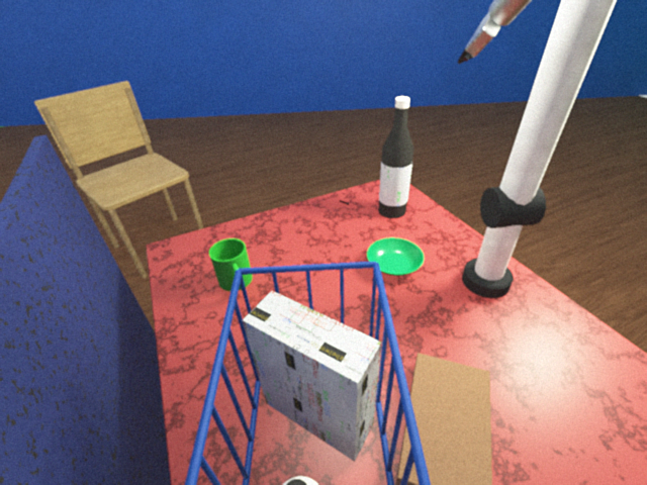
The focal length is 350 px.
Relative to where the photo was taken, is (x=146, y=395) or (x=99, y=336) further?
(x=146, y=395)

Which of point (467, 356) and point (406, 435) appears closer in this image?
point (406, 435)

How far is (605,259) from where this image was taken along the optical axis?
184.6cm

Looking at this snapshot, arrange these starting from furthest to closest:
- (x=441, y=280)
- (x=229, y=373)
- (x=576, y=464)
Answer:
(x=441, y=280)
(x=229, y=373)
(x=576, y=464)

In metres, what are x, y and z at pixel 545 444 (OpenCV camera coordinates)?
(0.314, 0.286, 0.497)

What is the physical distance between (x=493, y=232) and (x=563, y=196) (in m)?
2.141

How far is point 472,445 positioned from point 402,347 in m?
0.191

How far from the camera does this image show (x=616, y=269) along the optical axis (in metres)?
1.785

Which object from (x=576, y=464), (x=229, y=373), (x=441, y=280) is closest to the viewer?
(x=576, y=464)

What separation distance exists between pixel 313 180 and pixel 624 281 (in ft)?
6.310

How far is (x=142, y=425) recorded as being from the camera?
703 millimetres

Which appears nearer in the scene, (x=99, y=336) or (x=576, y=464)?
(x=576, y=464)

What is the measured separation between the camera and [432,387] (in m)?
0.533

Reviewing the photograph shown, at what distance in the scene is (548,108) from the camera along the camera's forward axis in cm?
48.9

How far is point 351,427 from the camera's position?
43.0cm

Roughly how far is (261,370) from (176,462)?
0.596 feet

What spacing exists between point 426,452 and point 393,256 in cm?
43.3

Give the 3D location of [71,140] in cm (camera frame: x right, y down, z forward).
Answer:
(-123.9, -49.9, 172.2)

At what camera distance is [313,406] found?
45.8 cm

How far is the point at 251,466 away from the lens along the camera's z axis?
484 mm

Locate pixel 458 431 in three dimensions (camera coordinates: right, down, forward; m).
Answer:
(0.185, 0.260, 0.481)

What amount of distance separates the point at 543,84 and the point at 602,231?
2.030 meters

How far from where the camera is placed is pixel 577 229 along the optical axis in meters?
2.049
